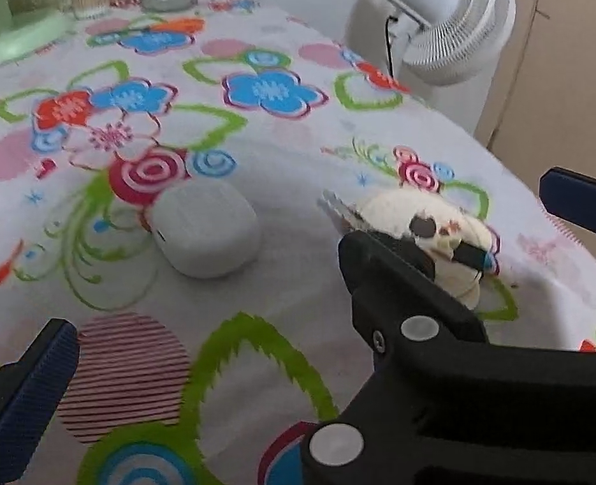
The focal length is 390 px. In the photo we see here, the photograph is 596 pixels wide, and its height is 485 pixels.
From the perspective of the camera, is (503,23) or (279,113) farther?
(503,23)

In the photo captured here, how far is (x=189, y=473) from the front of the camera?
0.12 meters

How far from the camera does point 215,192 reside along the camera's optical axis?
182mm

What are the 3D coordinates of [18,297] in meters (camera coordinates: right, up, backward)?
(-0.130, -0.029, -0.150)

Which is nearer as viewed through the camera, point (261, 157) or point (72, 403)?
point (72, 403)

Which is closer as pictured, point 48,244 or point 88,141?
point 48,244

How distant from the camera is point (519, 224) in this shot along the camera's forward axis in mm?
223

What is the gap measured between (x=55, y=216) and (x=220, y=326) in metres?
0.12

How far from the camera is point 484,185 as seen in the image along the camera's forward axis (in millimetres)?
245

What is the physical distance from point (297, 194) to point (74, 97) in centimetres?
20.9

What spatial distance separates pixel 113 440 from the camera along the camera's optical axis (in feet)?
0.39

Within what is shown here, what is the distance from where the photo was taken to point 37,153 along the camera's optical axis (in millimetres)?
218

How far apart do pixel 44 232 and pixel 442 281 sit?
203 millimetres

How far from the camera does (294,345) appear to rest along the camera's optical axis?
0.518 feet

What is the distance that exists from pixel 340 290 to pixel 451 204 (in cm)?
9.9

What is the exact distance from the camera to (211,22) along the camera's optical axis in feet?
1.32

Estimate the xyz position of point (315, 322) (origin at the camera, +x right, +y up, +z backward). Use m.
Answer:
(0.008, -0.034, -0.166)

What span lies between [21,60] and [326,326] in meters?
0.43

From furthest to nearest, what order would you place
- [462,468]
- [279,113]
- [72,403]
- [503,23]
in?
1. [503,23]
2. [279,113]
3. [72,403]
4. [462,468]

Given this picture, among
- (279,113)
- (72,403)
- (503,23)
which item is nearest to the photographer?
(72,403)

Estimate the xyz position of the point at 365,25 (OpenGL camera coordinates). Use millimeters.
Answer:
(169, 470, -767)

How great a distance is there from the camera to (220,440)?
128 millimetres

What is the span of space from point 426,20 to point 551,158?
2.267ft
